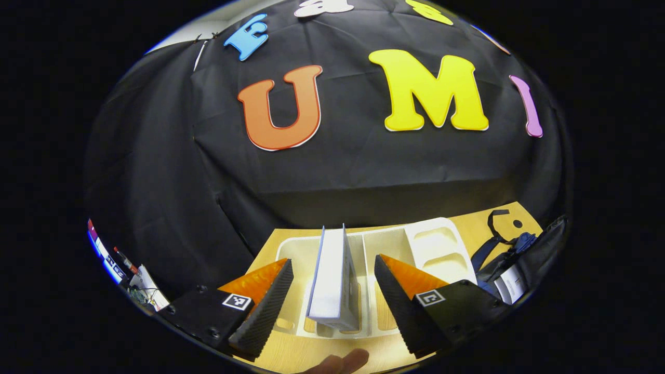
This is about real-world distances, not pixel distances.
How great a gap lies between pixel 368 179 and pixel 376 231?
22.3cm

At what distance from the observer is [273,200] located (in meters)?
0.576

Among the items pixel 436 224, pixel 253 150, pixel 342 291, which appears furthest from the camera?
pixel 253 150

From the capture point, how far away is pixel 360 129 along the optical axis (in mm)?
415

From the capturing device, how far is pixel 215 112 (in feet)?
1.416

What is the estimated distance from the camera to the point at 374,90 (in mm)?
354

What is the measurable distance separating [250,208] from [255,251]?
0.293 metres

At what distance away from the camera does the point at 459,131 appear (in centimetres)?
34.2

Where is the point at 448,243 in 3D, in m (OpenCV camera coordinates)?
(0.208, 0.110, 0.225)

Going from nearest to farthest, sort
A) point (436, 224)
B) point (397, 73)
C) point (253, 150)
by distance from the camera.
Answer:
1. point (436, 224)
2. point (397, 73)
3. point (253, 150)

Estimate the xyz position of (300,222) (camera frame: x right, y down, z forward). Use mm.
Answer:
(-122, 143, 610)

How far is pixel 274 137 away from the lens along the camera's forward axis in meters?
0.462

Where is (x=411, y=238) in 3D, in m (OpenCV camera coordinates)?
(0.141, 0.100, 0.255)

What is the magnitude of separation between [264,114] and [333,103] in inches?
8.69

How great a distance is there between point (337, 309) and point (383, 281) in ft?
0.166

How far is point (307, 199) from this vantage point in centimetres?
54.0

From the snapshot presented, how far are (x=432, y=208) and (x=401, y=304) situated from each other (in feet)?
1.615

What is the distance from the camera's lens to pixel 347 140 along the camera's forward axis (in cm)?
43.6

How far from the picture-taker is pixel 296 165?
1.620ft

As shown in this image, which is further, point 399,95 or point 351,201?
point 351,201

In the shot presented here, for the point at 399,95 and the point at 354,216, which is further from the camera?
the point at 354,216

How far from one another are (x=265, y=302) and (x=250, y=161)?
1.758 ft
